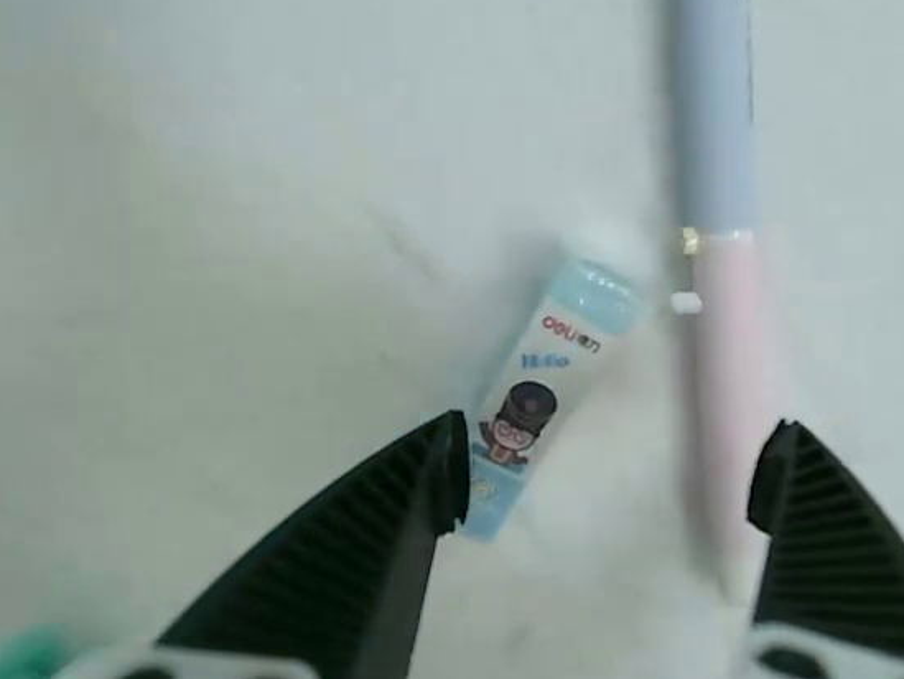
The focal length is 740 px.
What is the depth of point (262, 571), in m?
0.091
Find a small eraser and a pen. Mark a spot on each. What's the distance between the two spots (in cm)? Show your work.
Small eraser: at (588, 307), depth ≈ 14.0 cm
Pen: at (713, 61), depth ≈ 12.6 cm
Difference across the image ≈ 4.5 cm
Depth difference = 14.0 − 12.6 = 1.4 cm
Distance = √(difference across the image² + depth difference²) = √(4.5² + 1.4²) = 4.7 cm
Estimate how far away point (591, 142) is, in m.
0.137
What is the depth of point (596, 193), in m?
0.139
